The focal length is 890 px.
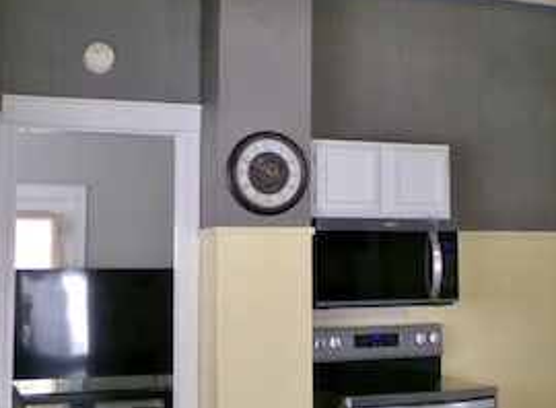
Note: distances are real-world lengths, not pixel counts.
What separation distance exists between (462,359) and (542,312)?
1.90 ft

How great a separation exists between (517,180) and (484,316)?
2.61 feet

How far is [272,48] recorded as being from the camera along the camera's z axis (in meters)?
4.15

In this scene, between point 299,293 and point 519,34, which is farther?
point 519,34

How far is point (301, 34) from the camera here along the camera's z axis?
420cm

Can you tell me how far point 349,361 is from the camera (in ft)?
14.5

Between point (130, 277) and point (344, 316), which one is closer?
point (344, 316)

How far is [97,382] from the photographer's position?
7929 mm

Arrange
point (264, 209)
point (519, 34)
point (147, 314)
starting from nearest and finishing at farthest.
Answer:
point (264, 209) < point (519, 34) < point (147, 314)

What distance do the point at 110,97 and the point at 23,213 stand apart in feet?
13.5

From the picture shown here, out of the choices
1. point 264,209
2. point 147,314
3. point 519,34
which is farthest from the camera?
point 147,314

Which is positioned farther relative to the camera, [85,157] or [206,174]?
[85,157]

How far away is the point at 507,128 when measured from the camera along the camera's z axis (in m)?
4.96

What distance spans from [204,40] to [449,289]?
170 cm

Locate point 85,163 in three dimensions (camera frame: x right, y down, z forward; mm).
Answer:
(-1708, -368, 8270)

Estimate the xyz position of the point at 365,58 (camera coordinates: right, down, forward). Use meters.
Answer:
(0.46, -0.77, 4.68)

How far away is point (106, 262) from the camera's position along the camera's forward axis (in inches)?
324

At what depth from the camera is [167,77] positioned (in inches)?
171

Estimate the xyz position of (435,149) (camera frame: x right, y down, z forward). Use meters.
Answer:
(0.80, -0.28, 4.47)

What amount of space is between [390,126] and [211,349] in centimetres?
150

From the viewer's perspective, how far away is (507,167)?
494 cm

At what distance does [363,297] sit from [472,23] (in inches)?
67.9

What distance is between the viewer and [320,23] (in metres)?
4.61
